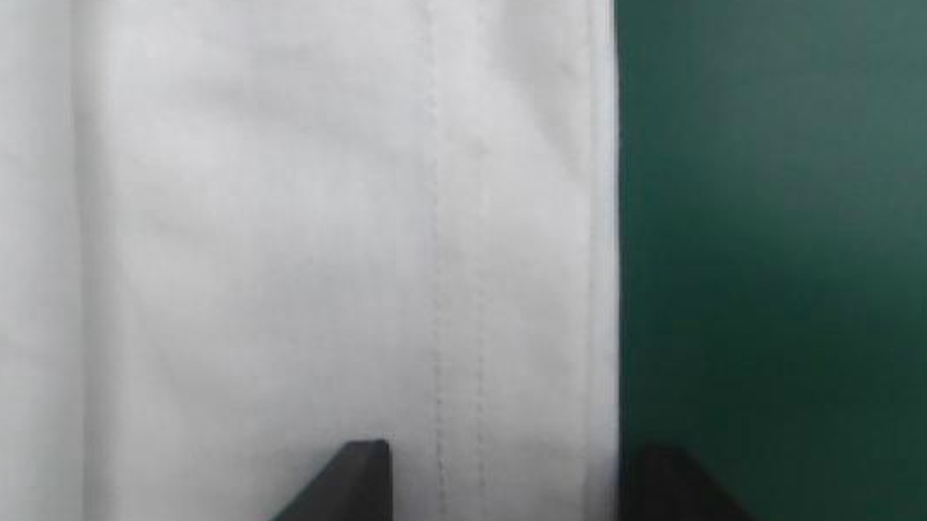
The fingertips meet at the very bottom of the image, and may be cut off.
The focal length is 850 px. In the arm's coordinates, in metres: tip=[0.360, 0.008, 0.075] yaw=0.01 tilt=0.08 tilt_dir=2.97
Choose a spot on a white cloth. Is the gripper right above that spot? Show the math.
White cloth: at (286, 151)
Going straight down, the gripper lands at: (515, 496)
Offset right in the picture ~ -0.032 m
Offset up in the picture ~ 0.049 m
Picture right, in the arm's axes = (cos(yaw), sin(yaw)) = (cos(0.01), sin(0.01)) = (1.000, 0.010)
Picture up, in the arm's axes = (-sin(yaw), cos(yaw)) = (-0.010, 1.000)
Move = offset right * picture right + offset up * picture up = -0.032 * (1.000, 0.010) + 0.049 * (-0.010, 1.000) = (-0.032, 0.049) m
Target = tip + move = (0.360, 0.008) + (-0.032, 0.049) = (0.328, 0.057) m
Distance to move = sqrt((-0.032)**2 + 0.049**2) = 0.059 m
Lined up (within 0.02 m)? 0.059 >= 0.02, so no
